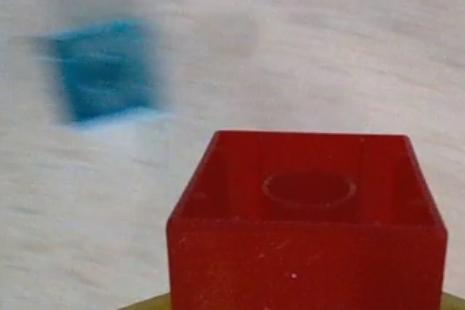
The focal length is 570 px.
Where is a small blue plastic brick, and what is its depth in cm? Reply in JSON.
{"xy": [101, 70], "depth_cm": 18.4}
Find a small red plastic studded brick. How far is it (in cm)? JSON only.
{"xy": [307, 290], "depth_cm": 6.3}
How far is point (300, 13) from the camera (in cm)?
21.2
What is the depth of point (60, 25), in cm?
20.0
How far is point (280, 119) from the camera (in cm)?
21.5
